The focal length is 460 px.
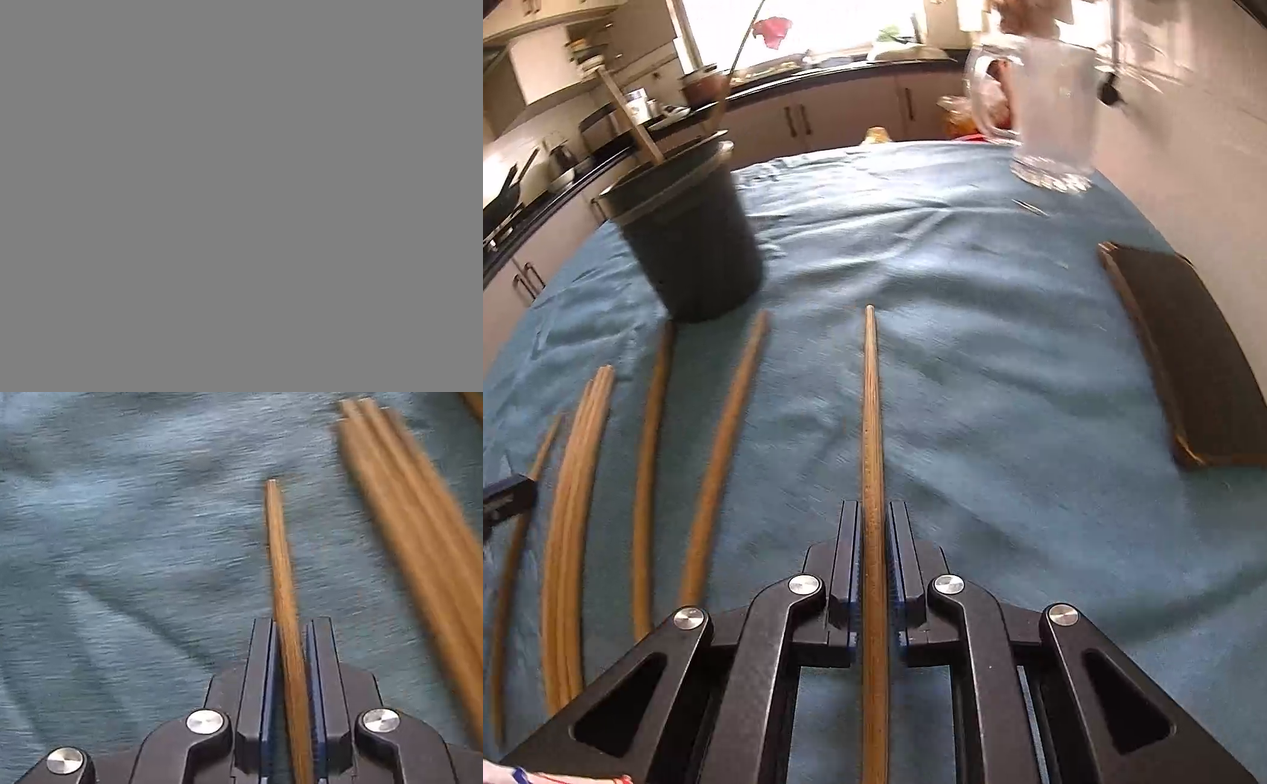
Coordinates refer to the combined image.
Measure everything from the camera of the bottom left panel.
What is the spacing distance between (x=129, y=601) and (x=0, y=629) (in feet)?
0.158

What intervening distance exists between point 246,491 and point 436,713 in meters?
0.096

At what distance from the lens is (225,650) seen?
0.444ft

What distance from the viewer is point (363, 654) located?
133mm

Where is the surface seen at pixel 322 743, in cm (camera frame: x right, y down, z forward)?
(1.4, 2.9, 7.9)

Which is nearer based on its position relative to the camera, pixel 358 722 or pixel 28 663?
pixel 358 722

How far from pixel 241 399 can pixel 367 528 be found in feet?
0.244

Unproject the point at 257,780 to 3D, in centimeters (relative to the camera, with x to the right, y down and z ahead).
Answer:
(0.2, 3.3, 7.2)

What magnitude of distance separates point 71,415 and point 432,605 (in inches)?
6.21

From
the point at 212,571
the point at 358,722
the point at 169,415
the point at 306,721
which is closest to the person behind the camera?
the point at 358,722

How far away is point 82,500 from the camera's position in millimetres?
157

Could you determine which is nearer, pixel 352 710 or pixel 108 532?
pixel 352 710

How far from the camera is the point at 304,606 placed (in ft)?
0.456

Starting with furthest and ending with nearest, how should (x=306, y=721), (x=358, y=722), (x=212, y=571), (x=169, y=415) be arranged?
(x=169, y=415)
(x=212, y=571)
(x=306, y=721)
(x=358, y=722)

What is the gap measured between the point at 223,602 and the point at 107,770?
74mm

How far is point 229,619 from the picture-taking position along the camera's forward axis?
0.139 m

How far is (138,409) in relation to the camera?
0.173m

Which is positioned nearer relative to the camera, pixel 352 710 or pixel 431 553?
pixel 352 710

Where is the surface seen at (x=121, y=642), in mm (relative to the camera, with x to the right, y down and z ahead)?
(-37, 17, 138)

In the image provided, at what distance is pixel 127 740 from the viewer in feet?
0.414

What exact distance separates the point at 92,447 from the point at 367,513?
108mm

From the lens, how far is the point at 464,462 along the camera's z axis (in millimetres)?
156

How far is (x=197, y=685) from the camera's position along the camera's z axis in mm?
132
